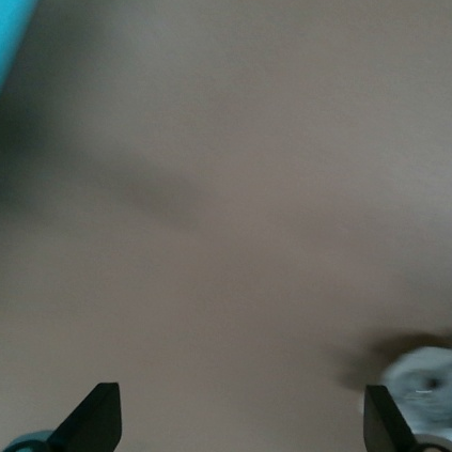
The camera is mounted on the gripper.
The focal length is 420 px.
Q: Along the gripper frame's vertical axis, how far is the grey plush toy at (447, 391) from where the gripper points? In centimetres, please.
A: It's 7.5 centimetres down in the gripper's frame.
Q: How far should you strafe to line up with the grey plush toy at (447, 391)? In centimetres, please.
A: My estimate is 16.4 centimetres right.
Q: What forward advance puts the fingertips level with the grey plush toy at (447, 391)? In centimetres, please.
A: About 18.4 centimetres, forward only.
